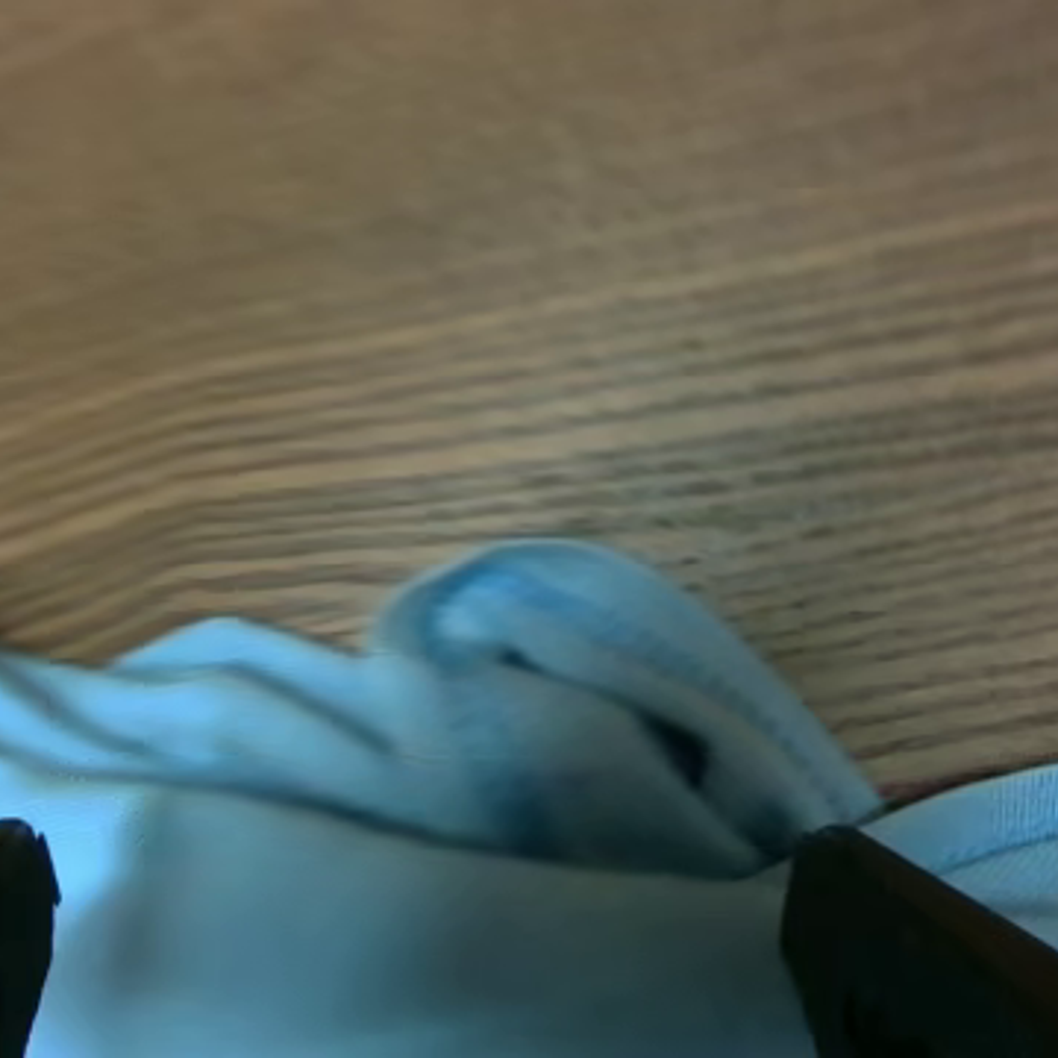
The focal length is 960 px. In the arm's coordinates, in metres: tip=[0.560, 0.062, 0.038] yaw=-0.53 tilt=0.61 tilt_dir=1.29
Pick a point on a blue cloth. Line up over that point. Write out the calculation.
Blue cloth: pixel (421, 847)
Where the gripper would land: (467, 816)
Gap right in the image ≈ -0.006 m
Gap up in the image ≈ -0.004 m
Image right, in the arm's axes = (cos(yaw), sin(yaw)) = (cos(-0.53), sin(-0.53)) = (0.863, -0.506)
Image up, in the arm's axes = (-sin(yaw), cos(yaw)) = (0.506, 0.863)
Move = gap right × image right + gap up × image up = -0.006 × (0.863, -0.506) + (-0.004) × (0.506, 0.863) = (-0.007, 0.000) m
Target = tip + move = (0.560, 0.062) + (-0.007, 0.000) = (0.553, 0.062) m
Length of the move = √((-0.007)² + 0.000²) = 0.007 m
Lined up before the move (within 0.02 m)? 0.007 < 0.02, so yes
